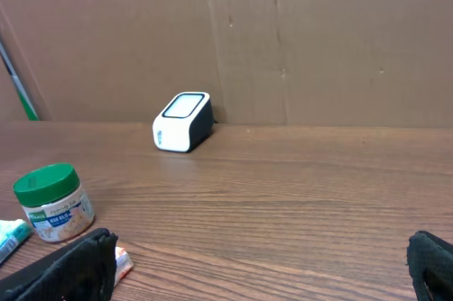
Q1. How far to the side of the end effector does the teal packet lie?
A. 0.334 m to the left
B. 0.334 m to the right
A1. A

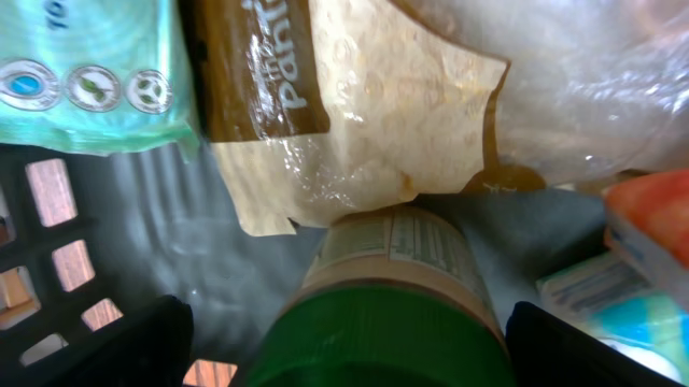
Q2. How far to the side of the end effector does the teal packet at x=97, y=80 lie?
A. 0.069 m to the right
B. 0.069 m to the left
A2. B

